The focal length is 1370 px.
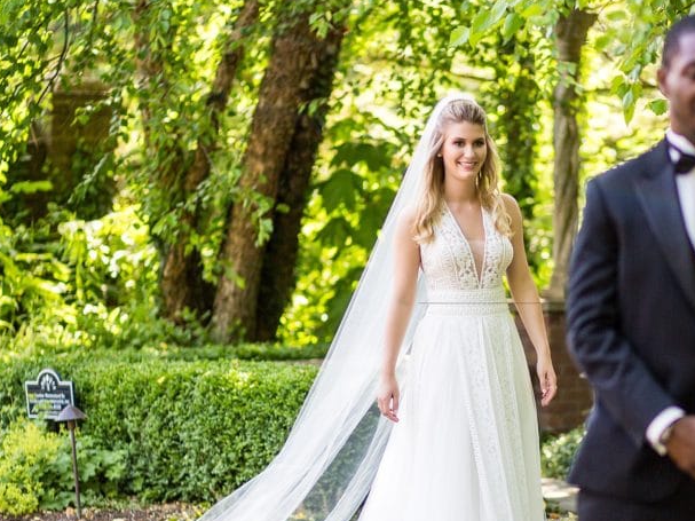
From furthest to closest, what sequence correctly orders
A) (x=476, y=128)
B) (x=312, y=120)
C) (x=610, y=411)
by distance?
(x=312, y=120)
(x=476, y=128)
(x=610, y=411)

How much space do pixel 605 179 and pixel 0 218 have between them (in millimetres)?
9888

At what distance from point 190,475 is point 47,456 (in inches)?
39.0

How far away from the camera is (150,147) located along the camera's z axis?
11.2m

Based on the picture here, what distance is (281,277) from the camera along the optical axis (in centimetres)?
1245

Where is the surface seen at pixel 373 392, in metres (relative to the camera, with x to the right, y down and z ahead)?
(0.13, 0.64, 6.67)

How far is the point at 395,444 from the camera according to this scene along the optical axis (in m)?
5.94

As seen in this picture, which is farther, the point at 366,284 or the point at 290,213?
the point at 290,213

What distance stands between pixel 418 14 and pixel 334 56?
1062 mm

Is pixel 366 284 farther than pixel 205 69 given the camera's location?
No

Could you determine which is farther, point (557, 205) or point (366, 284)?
point (557, 205)

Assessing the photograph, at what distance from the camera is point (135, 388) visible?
937 centimetres

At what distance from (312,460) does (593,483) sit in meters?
3.71

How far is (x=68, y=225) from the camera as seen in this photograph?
12.7 metres

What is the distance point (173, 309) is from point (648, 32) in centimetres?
777

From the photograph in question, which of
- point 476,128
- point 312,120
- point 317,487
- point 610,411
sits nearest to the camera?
point 610,411

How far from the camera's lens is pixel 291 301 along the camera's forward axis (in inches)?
507

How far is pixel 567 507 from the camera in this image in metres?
8.69

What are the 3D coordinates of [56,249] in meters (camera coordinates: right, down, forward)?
(-2.62, -0.10, 12.53)

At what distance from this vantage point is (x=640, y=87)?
5.20 m

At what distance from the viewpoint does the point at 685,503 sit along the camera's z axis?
10.3ft

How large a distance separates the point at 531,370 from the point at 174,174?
11.4 ft

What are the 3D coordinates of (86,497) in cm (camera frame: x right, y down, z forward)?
(-174, 158, 919)
